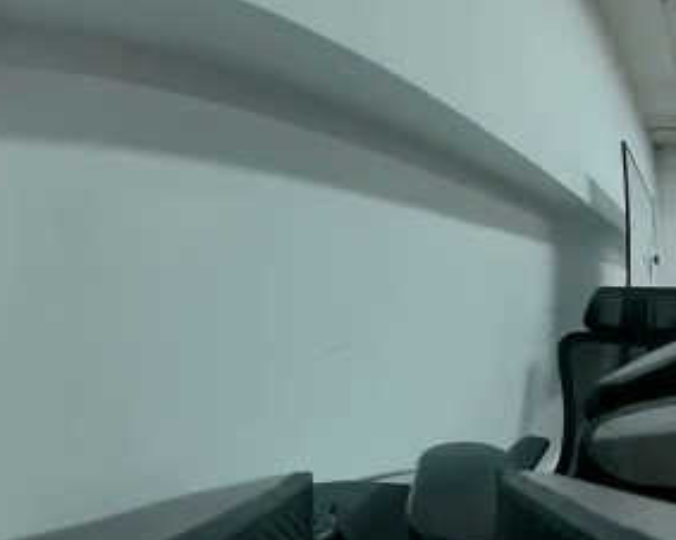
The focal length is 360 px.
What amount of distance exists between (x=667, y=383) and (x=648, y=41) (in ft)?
11.635

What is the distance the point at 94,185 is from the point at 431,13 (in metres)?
0.613

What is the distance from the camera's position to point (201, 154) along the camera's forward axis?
507 mm

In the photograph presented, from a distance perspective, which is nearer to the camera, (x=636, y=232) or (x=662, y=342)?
(x=662, y=342)

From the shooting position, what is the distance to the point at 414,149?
0.786 m

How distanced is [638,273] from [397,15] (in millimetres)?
1407

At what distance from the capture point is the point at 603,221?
1467 millimetres

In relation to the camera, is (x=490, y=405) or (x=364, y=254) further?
(x=490, y=405)

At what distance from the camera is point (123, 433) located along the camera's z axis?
0.418m

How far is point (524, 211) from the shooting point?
3.725 ft

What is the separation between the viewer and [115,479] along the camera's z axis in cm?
40.2

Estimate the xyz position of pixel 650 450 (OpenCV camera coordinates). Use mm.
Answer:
(103, 60, 83)

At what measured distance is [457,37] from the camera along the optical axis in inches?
25.02

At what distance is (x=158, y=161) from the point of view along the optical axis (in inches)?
18.55

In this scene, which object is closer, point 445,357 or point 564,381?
point 445,357

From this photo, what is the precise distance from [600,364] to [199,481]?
114.8 cm

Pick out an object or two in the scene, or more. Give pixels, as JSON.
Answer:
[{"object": "black knob", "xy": [457, 507]}]

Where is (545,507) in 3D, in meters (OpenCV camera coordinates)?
(0.043, 0.052, 0.060)
